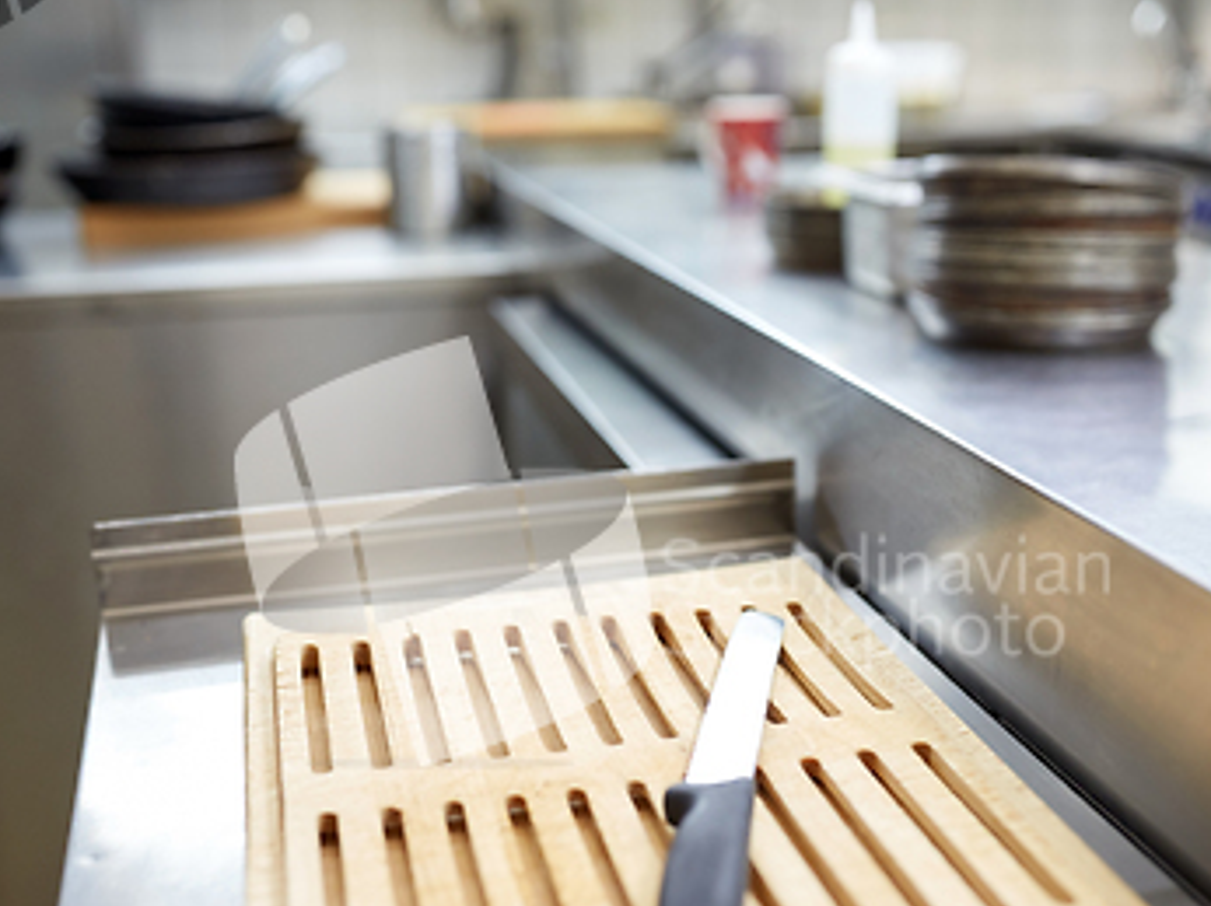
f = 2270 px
1. Which is nearest the camera out of the round metal pan at 1044,176 and the frying pan at 187,176?
That would be the round metal pan.
2. Depth reading at the knife, in mm?
Approximately 979 millimeters.
3. Which one is more in the foreground, the spot at pixel 372,585 or the spot at pixel 1023,848?
Going with the spot at pixel 1023,848.
4. Looking at this photo, what's the depth of the spot at pixel 981,613, in mm?
Somewhere near 1141 millimeters.
